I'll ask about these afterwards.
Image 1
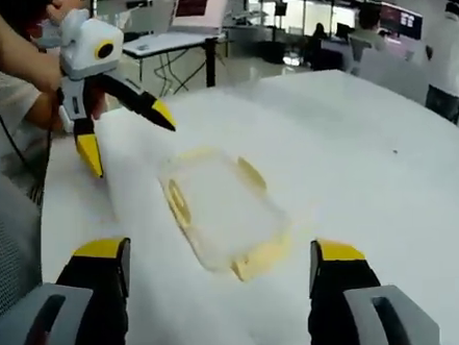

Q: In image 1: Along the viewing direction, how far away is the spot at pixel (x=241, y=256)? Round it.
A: Approximately 21 centimeters
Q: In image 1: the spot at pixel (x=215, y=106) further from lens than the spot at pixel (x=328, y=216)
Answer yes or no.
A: Yes
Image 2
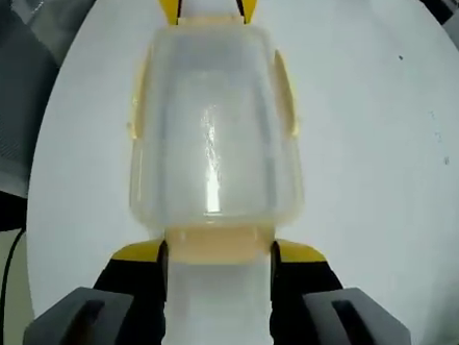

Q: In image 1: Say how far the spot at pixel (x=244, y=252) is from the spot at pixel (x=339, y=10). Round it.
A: Approximately 561 centimeters
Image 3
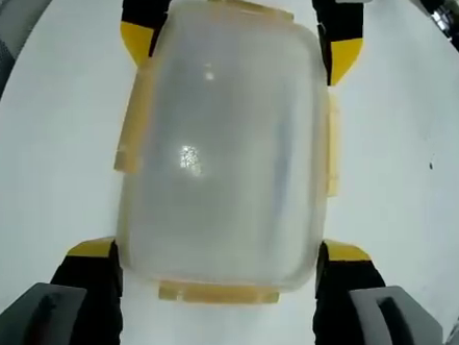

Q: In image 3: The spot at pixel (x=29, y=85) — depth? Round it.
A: Approximately 15 centimeters
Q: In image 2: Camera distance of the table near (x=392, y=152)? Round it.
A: Approximately 23 centimeters
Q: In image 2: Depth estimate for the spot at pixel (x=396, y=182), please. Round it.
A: Approximately 22 centimeters
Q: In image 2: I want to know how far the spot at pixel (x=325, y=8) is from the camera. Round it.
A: Approximately 30 centimeters
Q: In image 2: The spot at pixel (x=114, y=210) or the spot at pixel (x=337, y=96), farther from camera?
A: The spot at pixel (x=337, y=96)
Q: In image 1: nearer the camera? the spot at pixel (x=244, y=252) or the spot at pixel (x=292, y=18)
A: The spot at pixel (x=244, y=252)
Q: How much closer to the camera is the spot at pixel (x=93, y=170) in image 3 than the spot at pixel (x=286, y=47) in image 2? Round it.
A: 10 centimeters
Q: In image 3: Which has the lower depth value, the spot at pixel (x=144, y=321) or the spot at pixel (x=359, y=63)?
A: The spot at pixel (x=144, y=321)
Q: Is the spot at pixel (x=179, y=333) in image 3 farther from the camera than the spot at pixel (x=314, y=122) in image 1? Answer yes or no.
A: No
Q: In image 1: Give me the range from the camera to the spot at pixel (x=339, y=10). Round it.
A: Approximately 356 centimeters
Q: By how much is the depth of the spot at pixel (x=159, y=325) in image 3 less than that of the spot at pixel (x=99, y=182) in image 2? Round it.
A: 4 centimeters
